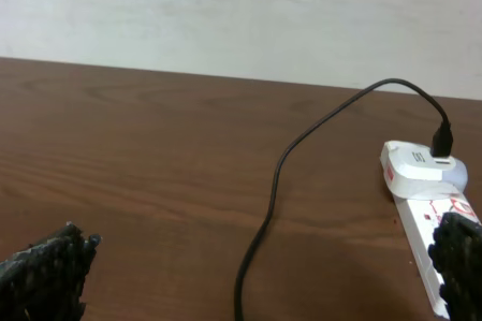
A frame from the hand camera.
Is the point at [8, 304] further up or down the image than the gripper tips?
Down.
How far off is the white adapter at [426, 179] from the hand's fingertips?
27.1 cm.
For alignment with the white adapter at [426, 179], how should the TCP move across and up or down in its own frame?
15.8 cm right and 10.3 cm down.
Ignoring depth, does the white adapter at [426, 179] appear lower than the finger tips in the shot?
No.
